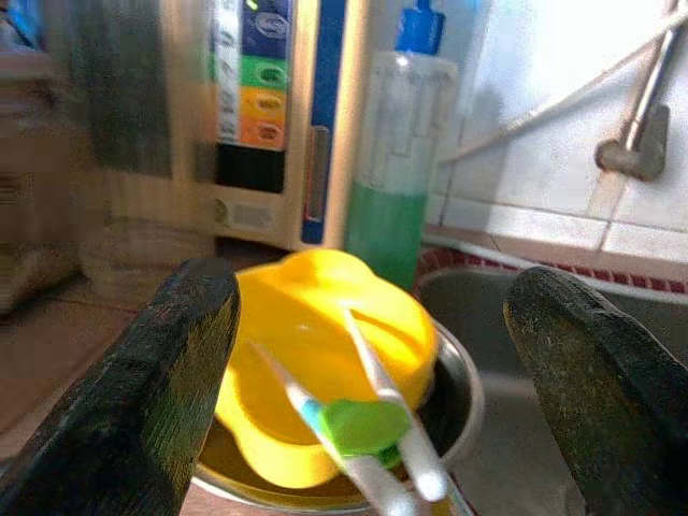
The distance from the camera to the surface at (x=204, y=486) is 5.9 in.
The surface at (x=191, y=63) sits 10.2 in from the camera.
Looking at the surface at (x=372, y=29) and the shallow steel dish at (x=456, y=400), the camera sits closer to the shallow steel dish at (x=456, y=400).
